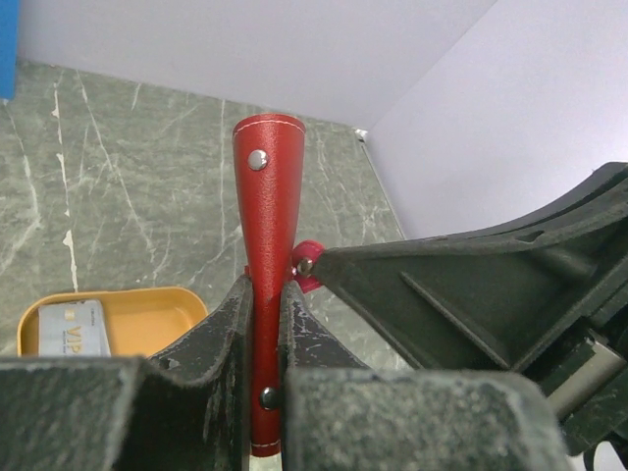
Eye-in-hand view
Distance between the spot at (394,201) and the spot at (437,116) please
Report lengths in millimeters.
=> 196mm
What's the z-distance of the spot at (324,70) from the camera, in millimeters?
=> 789mm
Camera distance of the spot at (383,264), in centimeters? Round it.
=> 16cm
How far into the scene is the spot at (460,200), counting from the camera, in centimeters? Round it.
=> 83cm
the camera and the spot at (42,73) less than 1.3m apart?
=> Yes
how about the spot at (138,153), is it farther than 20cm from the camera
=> Yes
